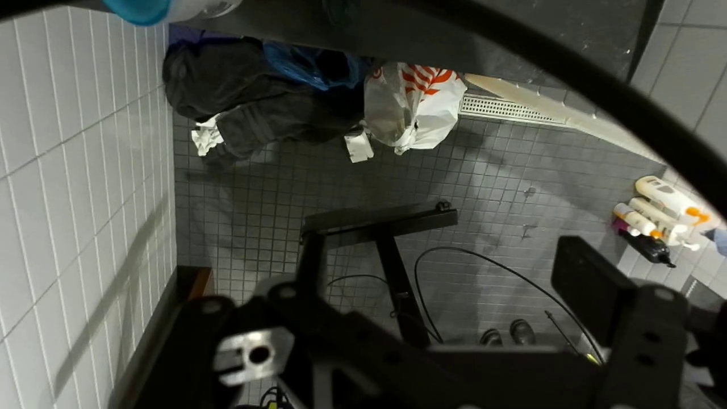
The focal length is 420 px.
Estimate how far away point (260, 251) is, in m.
1.707
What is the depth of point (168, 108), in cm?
139.7
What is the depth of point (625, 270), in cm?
196.4
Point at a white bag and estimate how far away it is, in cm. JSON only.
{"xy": [412, 92], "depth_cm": 121.9}
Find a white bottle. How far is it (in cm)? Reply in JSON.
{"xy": [625, 212], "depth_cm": 175.6}
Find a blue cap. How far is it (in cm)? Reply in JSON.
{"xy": [150, 16], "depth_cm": 24.1}
